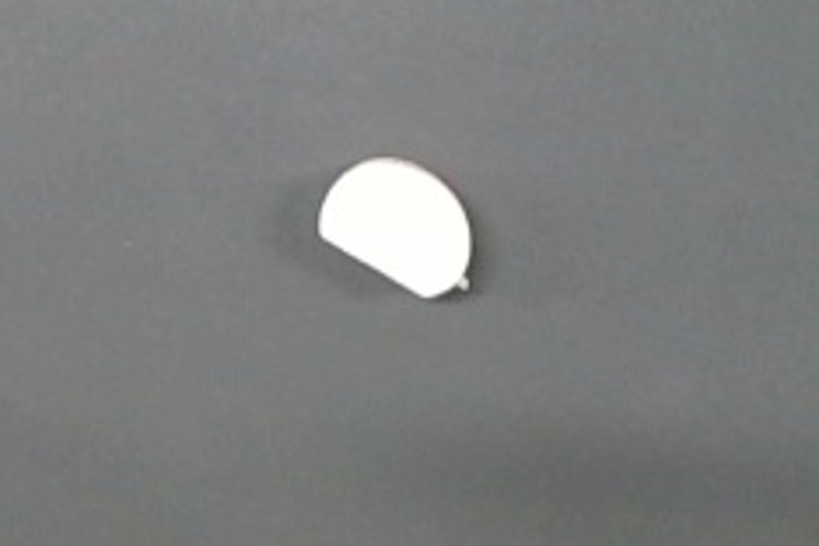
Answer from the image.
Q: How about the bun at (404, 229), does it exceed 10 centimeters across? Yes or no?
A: no
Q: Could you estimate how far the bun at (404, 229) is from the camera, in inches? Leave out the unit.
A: 21.1
